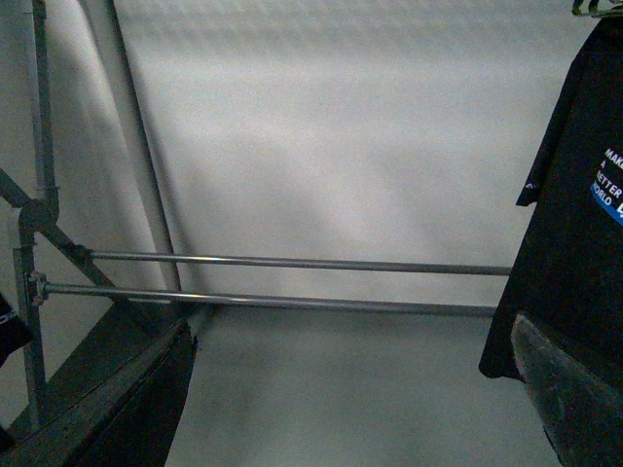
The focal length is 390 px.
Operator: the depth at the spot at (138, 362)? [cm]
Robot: Looks like 8 centimeters.
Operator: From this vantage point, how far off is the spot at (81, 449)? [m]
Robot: Looks like 0.06 meters.
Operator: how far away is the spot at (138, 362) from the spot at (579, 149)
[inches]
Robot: 29 inches
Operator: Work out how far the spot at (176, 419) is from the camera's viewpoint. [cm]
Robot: It's about 9 centimeters away.
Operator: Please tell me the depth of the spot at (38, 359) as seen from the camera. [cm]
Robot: Depth: 106 centimeters.
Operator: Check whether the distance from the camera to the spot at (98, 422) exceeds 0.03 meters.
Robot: yep
